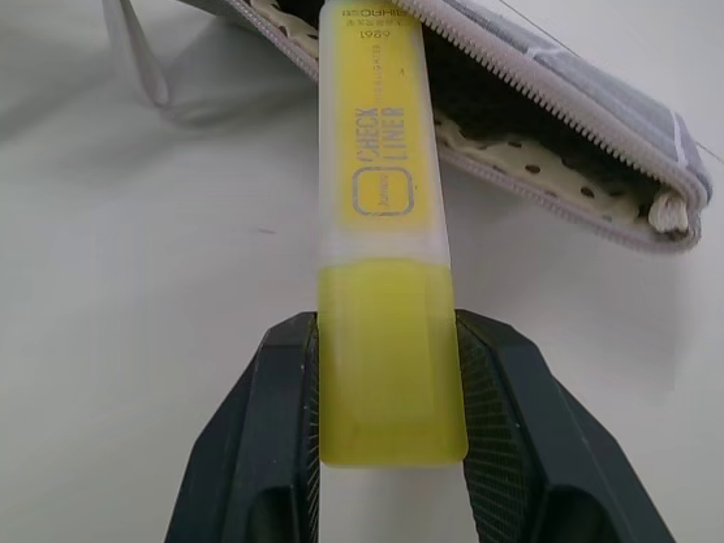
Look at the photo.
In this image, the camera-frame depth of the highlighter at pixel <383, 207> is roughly 9.9 centimeters.
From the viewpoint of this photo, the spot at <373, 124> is 10.8 centimeters away.
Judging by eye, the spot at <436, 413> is 8.3 centimeters from the camera.
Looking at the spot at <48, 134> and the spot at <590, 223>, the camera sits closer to the spot at <590, 223>.
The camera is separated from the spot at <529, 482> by 6.0 centimeters.
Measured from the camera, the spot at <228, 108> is 20.0 centimeters away.
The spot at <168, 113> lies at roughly 19.3 centimeters from the camera.
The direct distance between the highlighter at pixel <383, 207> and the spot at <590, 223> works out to 6.1 centimeters.
